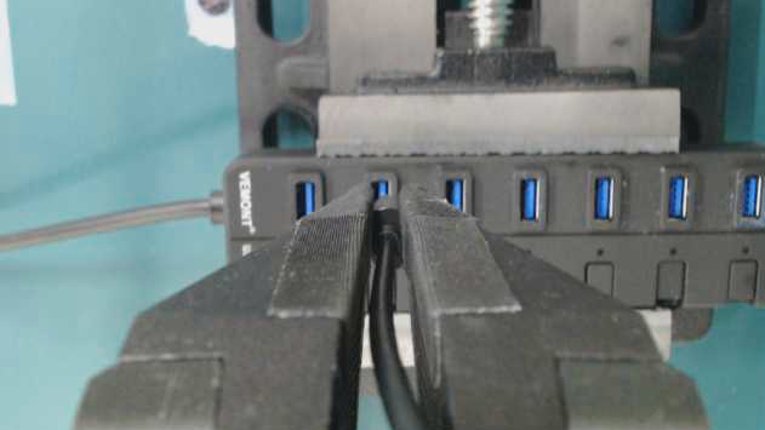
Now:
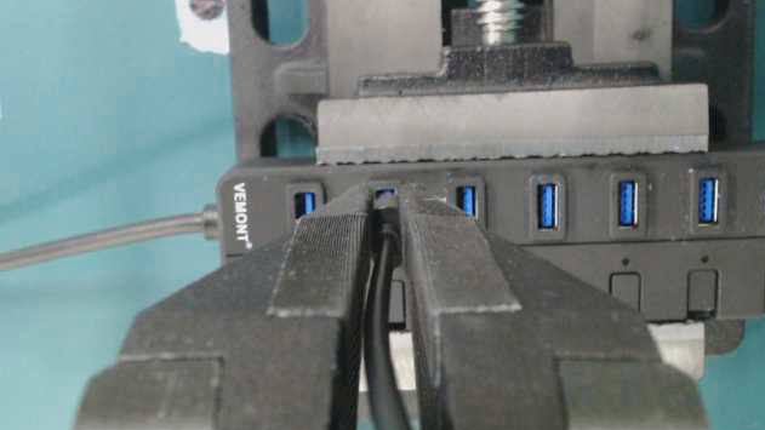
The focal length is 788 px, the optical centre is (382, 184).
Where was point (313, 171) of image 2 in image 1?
[313, 162]
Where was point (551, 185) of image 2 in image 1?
[533, 180]
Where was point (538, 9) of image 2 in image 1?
[527, 14]
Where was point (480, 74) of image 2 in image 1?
[471, 75]
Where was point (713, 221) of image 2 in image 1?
[682, 216]
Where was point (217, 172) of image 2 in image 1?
[223, 162]
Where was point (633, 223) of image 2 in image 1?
[608, 217]
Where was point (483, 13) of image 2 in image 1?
[474, 19]
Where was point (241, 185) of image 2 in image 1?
[246, 174]
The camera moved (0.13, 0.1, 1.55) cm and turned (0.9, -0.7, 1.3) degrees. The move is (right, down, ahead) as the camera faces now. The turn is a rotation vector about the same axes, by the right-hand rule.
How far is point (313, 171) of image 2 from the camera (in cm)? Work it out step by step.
In image 1: (313, 162)
Lens distortion: small
Without the rotation = (313, 162) rotated by (-0.9, 0.7, -1.3) degrees = (322, 176)
Shift in x = 322 - 313 = 9 px, too small to triangulate
Depth: about 20.3 cm
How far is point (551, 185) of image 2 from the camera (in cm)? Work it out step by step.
In image 1: (533, 180)
Lens distortion: small
Without the rotation = (533, 180) rotated by (-0.9, 0.7, -1.3) degrees = (543, 189)
Shift in x = 543 - 551 = -8 px, too small to triangulate
Depth: about 20.4 cm
